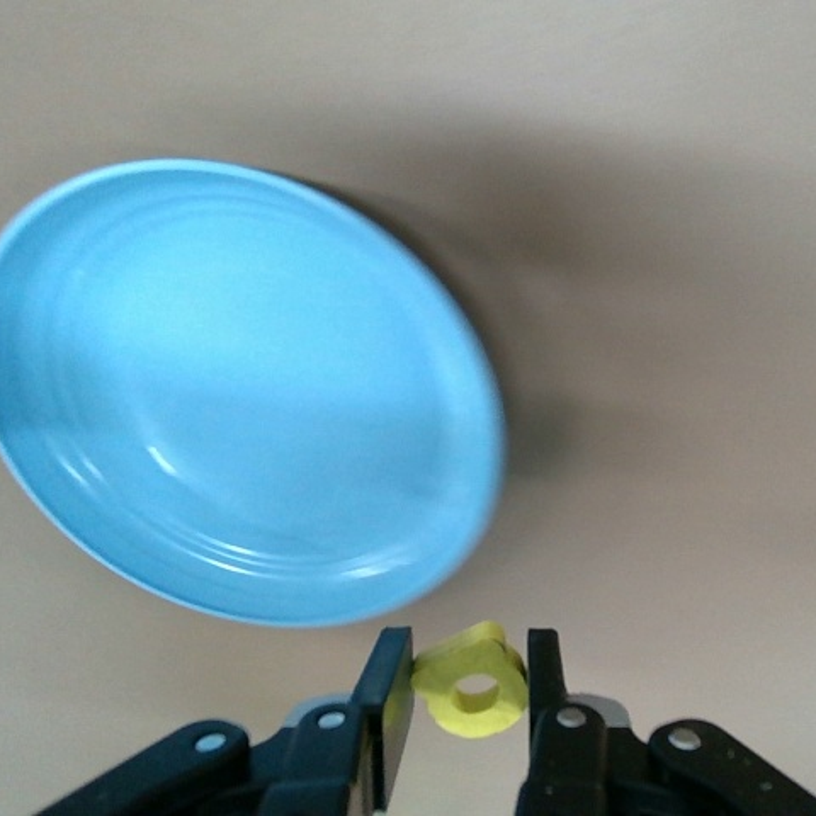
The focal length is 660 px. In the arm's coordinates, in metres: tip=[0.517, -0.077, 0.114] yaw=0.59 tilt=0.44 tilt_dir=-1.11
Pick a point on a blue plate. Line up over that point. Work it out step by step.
Blue plate: pixel (233, 386)
Going straight down, the gripper lands at: (467, 664)
Offset right in the image ≈ -0.105 m
Offset up in the image ≈ 0.017 m
Image right, in the arm's axes = (cos(yaw), sin(yaw)) = (cos(0.59), sin(0.59)) = (0.831, 0.556)
Image up, in the arm's axes = (-sin(yaw), cos(yaw)) = (-0.556, 0.831)
Move = offset right × image right + offset up × image up = -0.105 × (0.831, 0.556) + 0.017 × (-0.556, 0.831) = (-0.097, -0.044) m
New position = tip + move = (0.517, -0.077) + (-0.097, -0.044) = (0.420, -0.121) m
Length of the move = √((-0.097)² + (-0.044)²) = 0.107 m
Lined up already (within 0.02 m)? 0.107 ≥ 0.02, so no
